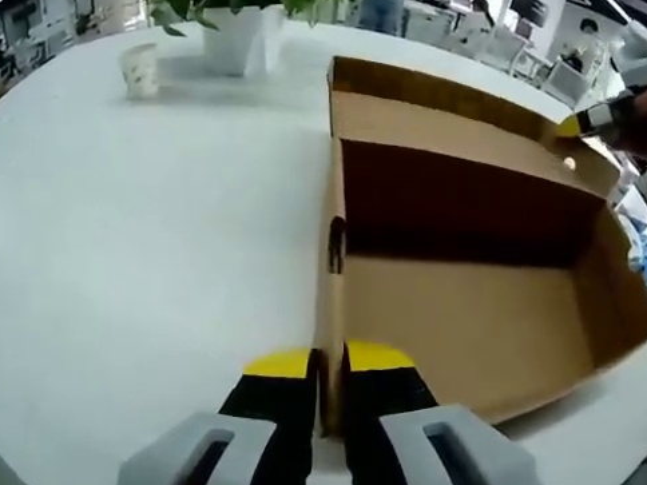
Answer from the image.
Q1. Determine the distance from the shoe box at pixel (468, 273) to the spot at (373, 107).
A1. 17.8 centimeters.

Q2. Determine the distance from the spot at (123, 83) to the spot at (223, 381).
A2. 56.6 centimeters.

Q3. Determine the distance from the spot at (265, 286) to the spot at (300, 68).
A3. 42.7 centimeters.

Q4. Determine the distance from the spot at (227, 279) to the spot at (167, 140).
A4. 20.6 centimeters.

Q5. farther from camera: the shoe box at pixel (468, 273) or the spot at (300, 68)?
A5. The spot at (300, 68).

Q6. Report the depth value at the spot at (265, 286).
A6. 19.8 centimeters.

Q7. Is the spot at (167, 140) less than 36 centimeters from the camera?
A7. Yes.

